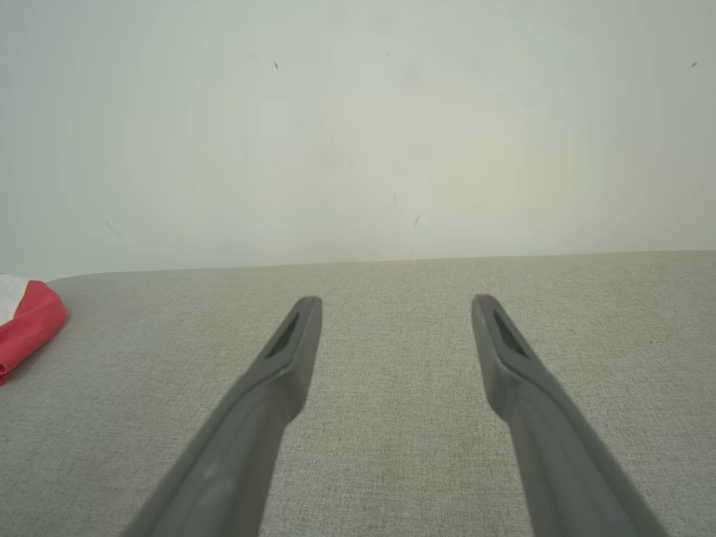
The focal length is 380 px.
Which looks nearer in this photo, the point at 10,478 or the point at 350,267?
the point at 10,478

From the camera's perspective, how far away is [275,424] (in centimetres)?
7.7

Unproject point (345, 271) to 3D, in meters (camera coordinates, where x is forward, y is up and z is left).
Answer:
(0.452, -0.004, 0.014)

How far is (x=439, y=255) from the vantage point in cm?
61.8

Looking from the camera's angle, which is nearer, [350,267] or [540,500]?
[540,500]

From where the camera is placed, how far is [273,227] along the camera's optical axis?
0.66 meters

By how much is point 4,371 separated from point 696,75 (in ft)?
2.62

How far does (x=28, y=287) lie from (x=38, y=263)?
1.550 feet

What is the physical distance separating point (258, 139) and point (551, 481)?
617 millimetres

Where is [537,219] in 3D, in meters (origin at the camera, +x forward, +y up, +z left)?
(0.551, 0.076, -0.276)

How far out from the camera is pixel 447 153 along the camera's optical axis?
1.771 ft

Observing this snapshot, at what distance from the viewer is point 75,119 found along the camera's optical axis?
2.163ft

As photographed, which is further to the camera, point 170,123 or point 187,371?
point 170,123

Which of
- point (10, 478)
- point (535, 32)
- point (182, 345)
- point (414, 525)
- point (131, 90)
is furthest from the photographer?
point (131, 90)

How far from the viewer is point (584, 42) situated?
1.422 feet

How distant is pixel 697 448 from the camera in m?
0.19

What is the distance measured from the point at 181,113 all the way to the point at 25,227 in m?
0.44

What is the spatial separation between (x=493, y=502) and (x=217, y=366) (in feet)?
0.74

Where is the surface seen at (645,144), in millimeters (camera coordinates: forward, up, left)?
(466, 172, -395)

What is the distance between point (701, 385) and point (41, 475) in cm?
43.4

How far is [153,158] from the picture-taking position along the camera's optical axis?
2.160 ft

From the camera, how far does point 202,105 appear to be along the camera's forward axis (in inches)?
23.53

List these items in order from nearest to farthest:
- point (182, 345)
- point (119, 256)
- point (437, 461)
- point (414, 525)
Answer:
point (414, 525) → point (437, 461) → point (182, 345) → point (119, 256)
